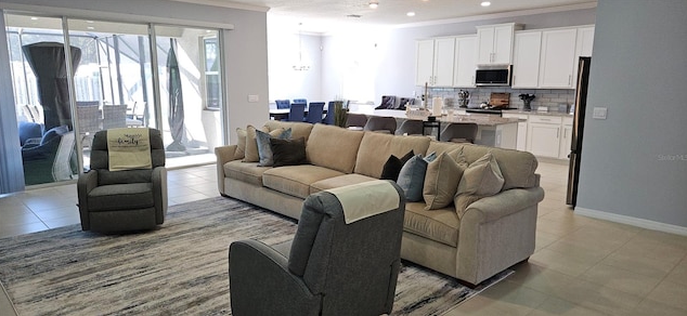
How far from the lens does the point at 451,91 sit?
9428 mm

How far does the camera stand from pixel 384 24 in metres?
9.87

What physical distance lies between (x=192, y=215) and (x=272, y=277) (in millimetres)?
2720

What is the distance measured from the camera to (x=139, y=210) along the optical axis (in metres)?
3.91

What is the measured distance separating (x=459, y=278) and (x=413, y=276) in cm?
35

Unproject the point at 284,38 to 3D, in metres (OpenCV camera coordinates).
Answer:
(-1.55, -3.13, 11.25)

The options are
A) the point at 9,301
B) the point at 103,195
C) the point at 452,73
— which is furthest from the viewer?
the point at 452,73

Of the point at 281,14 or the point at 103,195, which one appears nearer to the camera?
the point at 103,195

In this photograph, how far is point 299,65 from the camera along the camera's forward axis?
1163 cm

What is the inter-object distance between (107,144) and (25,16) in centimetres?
259

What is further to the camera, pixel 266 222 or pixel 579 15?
pixel 579 15

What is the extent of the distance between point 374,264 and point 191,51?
239 inches

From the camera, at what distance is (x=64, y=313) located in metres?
2.64

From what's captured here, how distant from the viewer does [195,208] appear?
15.8 feet

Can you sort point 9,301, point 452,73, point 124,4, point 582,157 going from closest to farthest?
point 9,301, point 582,157, point 124,4, point 452,73

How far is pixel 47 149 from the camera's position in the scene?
19.0 ft

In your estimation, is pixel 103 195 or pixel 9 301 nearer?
pixel 9 301

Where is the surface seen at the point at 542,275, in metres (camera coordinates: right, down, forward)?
(1.48, 0.87, 3.20)

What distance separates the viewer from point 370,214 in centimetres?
205

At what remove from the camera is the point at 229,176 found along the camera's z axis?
16.6 feet

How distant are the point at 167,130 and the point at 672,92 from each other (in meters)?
6.65

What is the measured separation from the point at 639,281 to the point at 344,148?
272 centimetres

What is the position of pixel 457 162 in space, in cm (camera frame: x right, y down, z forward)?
(89, 4, 335)
